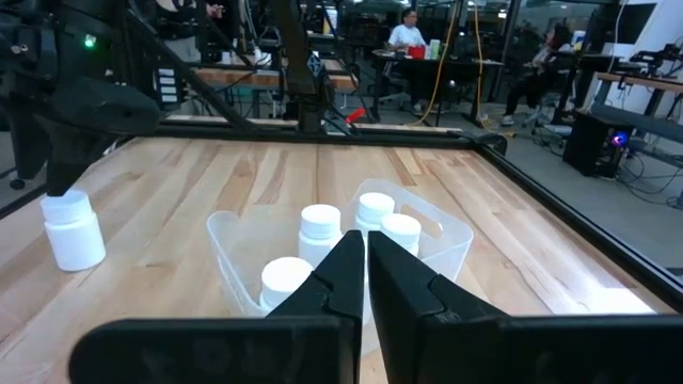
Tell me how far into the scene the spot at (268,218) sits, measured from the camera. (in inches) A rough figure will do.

Roughly 18 inches from the viewpoint.

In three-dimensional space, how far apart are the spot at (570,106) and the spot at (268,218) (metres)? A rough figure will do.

4.59 metres

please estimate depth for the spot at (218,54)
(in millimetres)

It's roughly 1943 millimetres from the lens.

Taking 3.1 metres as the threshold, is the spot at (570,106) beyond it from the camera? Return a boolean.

True

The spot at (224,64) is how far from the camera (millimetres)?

It's roughly 1811 millimetres from the lens.

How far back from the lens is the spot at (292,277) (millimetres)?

About 236 millimetres from the camera.

